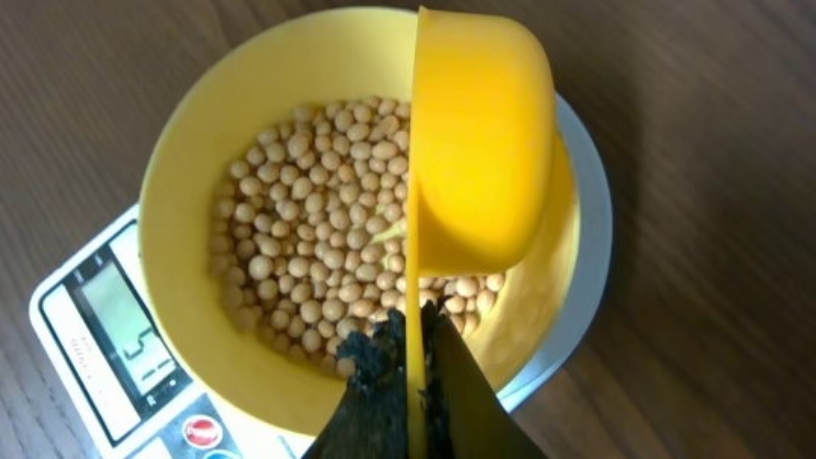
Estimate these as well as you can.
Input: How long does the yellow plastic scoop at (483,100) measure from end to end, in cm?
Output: Around 6 cm long.
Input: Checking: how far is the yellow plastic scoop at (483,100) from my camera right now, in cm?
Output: Maybe 10 cm.
